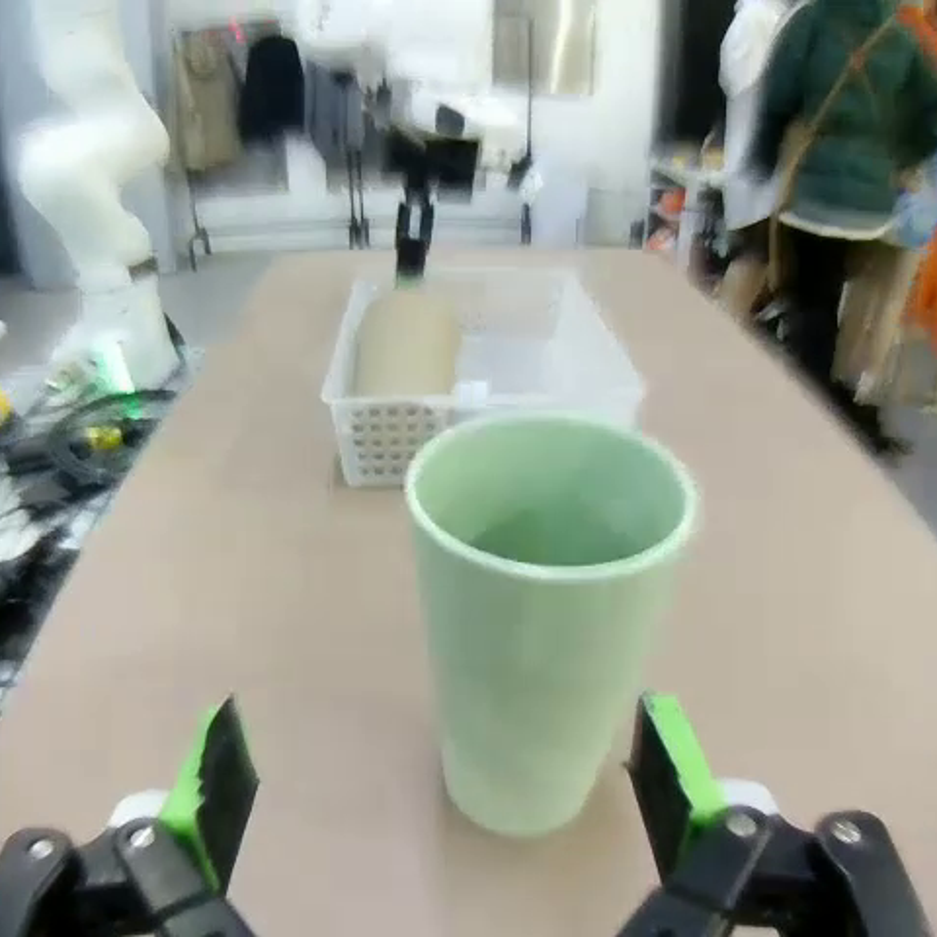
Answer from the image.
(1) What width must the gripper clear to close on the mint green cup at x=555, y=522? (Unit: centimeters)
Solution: Around 7.3 cm across.
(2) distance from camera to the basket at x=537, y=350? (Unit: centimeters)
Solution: 67.9 cm, roughly.
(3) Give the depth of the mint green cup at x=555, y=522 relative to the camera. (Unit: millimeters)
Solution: Roughly 256 mm.
